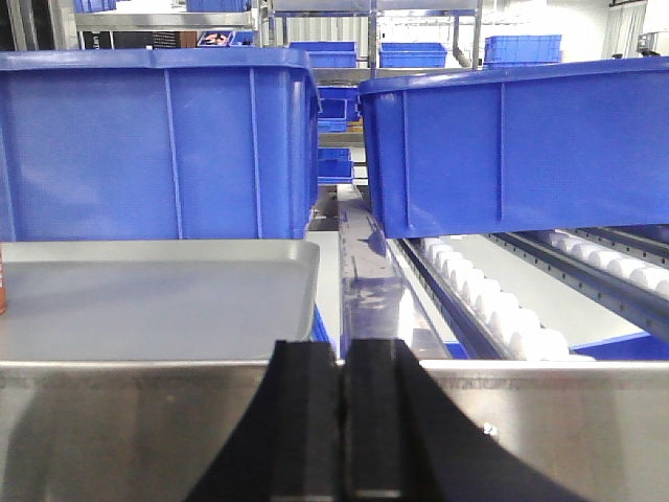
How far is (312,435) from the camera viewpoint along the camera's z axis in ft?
0.265

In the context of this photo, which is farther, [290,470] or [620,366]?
[620,366]

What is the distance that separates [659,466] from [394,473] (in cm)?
16.6

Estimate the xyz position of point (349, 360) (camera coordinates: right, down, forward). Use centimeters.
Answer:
(0.3, 2.5, 10.1)

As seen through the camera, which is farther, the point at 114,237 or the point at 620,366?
the point at 114,237

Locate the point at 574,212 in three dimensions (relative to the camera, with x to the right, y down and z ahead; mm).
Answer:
(258, -22, 559)

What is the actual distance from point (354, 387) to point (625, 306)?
0.451 metres

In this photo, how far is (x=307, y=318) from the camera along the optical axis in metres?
0.317

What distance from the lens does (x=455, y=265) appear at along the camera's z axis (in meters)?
0.533

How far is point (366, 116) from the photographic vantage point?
0.585 metres

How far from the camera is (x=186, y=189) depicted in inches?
17.01

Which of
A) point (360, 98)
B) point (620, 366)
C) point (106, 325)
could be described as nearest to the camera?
point (620, 366)

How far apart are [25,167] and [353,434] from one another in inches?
17.42

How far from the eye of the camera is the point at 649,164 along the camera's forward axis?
21.49 inches

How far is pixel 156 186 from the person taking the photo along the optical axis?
432mm

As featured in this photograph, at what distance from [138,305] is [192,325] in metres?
0.051

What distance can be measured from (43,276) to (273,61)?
0.778ft

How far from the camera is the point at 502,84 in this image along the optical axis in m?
0.523

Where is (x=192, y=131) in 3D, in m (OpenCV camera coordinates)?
(-0.115, -0.083, 0.420)

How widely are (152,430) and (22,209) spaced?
0.317 m

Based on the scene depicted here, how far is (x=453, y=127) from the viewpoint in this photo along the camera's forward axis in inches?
21.33

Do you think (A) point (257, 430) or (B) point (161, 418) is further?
(B) point (161, 418)

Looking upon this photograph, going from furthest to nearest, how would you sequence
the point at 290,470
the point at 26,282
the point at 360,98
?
the point at 360,98
the point at 26,282
the point at 290,470
